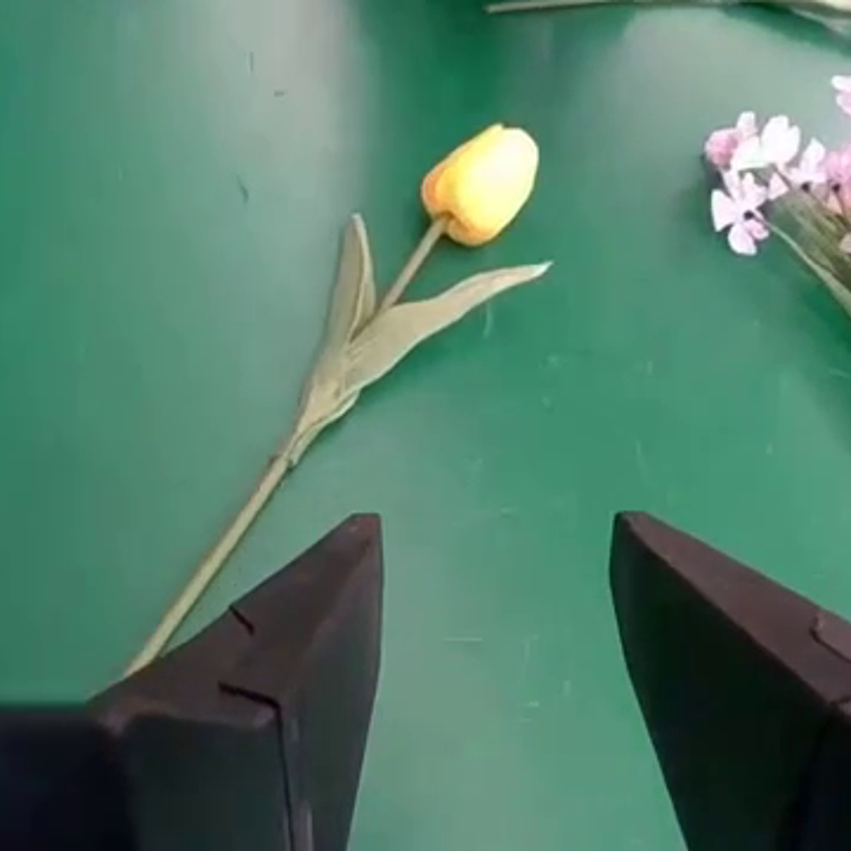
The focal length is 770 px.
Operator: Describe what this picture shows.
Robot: A yellow tulip with a long stem lies on a green surface in front of two dark gripper fingers, with some small pink flowers at the right edge.
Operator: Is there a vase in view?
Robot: No, there isn't.
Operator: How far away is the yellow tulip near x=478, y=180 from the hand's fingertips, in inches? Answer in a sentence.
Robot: The straight-line distance between the gripper tips and the yellow tulip near x=478, y=180 is 7.5 inches.
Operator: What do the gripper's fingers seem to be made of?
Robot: They seem to be made of dark plastic.
